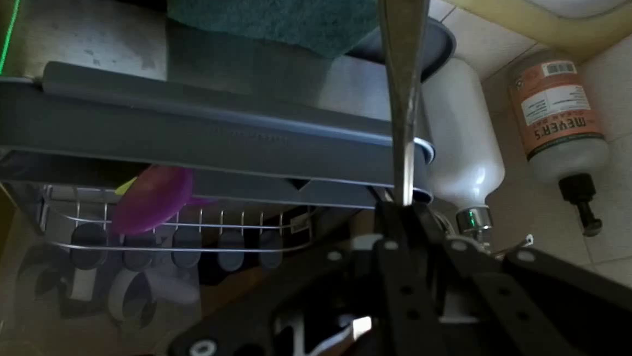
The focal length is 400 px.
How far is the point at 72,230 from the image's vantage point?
512 mm

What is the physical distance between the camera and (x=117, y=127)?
0.216 meters

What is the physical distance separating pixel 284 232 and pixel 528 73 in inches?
15.91

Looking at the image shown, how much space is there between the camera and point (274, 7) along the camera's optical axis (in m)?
0.233

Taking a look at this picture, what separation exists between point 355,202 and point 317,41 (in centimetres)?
12.4

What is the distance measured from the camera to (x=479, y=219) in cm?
35.5

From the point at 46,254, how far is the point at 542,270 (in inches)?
28.14

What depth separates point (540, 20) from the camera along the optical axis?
0.372 meters

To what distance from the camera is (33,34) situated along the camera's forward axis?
0.702 feet

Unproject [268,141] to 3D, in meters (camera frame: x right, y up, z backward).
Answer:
(-0.029, 0.023, -0.250)

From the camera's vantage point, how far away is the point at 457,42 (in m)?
0.379

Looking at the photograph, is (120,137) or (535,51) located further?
(535,51)

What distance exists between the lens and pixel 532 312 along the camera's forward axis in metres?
0.088

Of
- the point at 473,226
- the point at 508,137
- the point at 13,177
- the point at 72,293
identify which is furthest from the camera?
the point at 72,293

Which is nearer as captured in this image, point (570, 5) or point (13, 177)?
point (13, 177)

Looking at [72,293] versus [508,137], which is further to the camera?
[72,293]

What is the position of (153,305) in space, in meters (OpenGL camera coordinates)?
(-0.266, -0.209, -0.664)

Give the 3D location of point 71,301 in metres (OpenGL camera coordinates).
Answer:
(-0.367, -0.186, -0.612)

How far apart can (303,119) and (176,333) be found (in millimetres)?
535

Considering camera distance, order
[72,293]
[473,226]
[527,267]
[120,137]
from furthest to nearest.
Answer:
[72,293] → [473,226] → [120,137] → [527,267]

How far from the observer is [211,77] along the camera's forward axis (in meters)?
0.245

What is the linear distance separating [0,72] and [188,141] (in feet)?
0.304

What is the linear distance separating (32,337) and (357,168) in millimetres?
561
